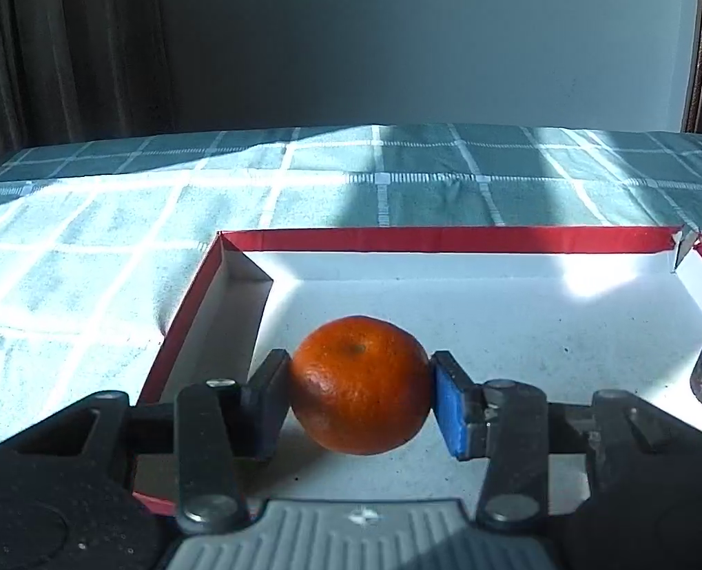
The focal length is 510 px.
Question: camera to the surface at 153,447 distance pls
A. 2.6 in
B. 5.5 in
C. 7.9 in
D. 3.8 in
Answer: D. 3.8 in

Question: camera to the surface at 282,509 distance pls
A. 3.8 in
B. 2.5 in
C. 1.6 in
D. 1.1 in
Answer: B. 2.5 in

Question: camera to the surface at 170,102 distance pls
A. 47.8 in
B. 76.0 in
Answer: A. 47.8 in

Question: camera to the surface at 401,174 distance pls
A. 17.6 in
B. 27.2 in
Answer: A. 17.6 in

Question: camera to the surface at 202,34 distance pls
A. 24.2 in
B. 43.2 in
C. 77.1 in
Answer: B. 43.2 in

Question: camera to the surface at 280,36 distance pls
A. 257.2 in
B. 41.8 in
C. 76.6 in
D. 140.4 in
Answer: B. 41.8 in

